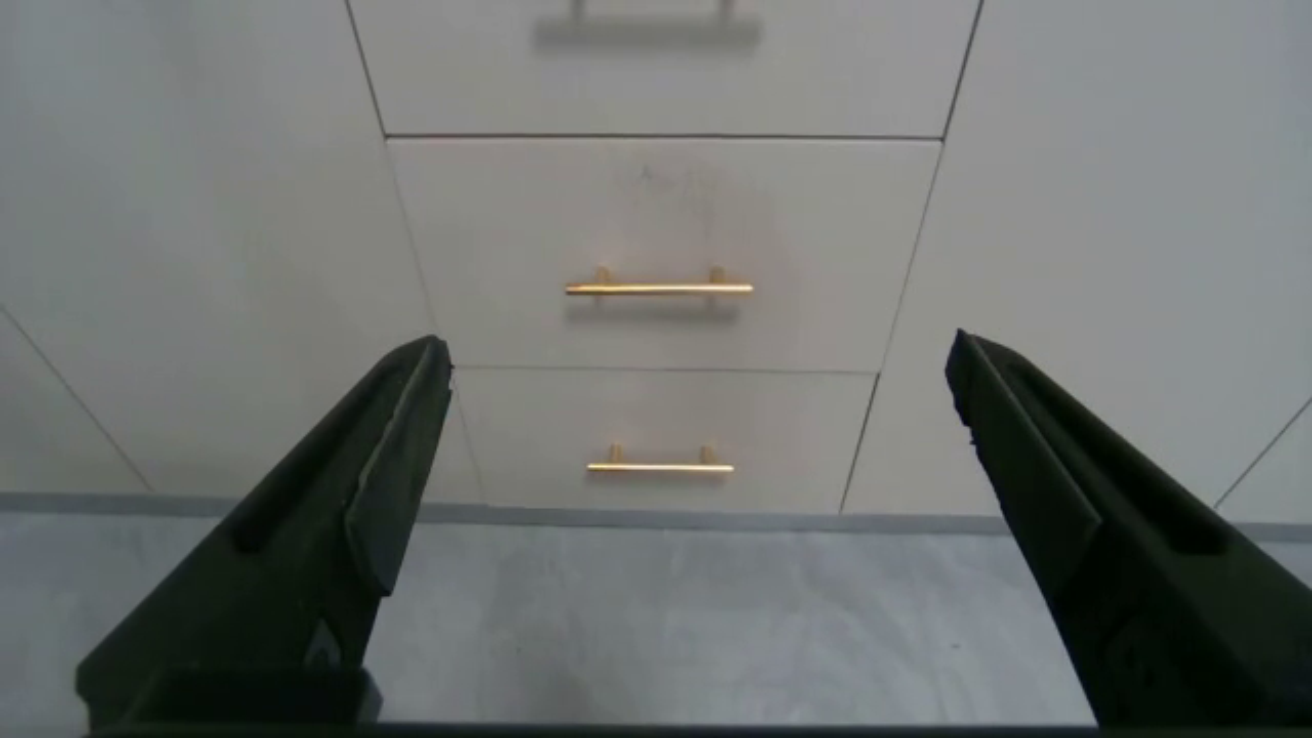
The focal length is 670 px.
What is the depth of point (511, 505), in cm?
87.4
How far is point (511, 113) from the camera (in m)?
0.49
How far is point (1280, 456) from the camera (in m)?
0.75
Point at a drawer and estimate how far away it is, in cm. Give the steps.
Position in the image: (816, 68)
Edges: (370, 68), (960, 68)
Apparent size = 960 - 370 = 590 px
Physical size ~ 41.8 cm
Distance from the camera = focal length * physical size / apparent size = 670 * 41.8 / 590 = 47.5 cm
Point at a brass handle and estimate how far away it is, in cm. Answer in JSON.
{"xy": [708, 468], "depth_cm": 76.2}
